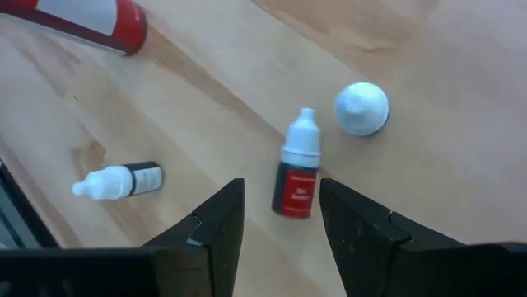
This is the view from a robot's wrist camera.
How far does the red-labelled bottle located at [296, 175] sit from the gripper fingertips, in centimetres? Estimated at 1.0 cm.
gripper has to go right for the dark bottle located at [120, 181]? no
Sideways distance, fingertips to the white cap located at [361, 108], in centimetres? Best guess: 2.6 cm right.
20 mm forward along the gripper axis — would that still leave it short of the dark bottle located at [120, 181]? yes
